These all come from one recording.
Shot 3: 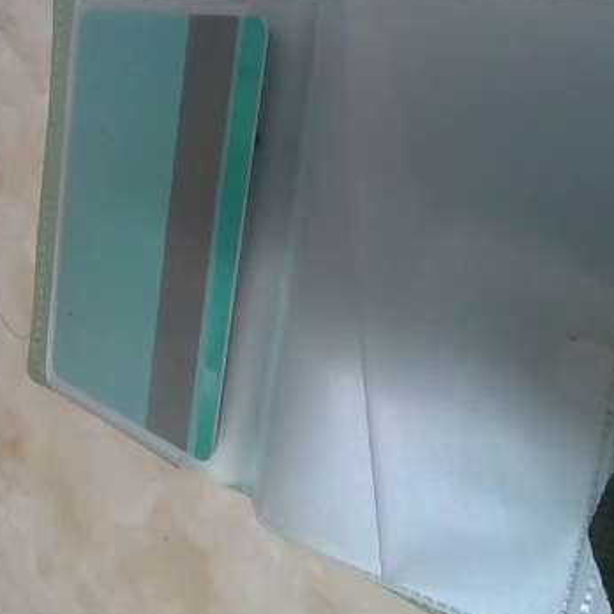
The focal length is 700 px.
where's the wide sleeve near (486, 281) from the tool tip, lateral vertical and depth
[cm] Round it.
3 centimeters to the right, 3 centimeters up and 2 centimeters forward in the hand's frame.
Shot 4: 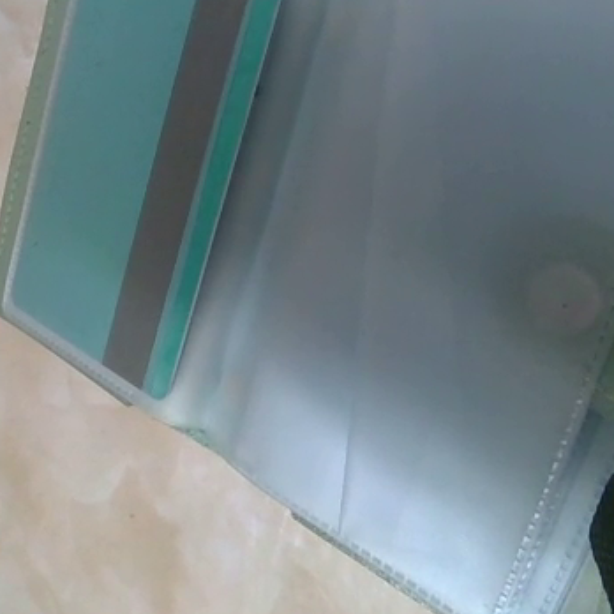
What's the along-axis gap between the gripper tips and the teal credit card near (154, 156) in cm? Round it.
The teal credit card near (154, 156) is 6 centimeters ahead.
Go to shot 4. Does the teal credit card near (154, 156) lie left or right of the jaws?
It's left for the teal credit card near (154, 156).
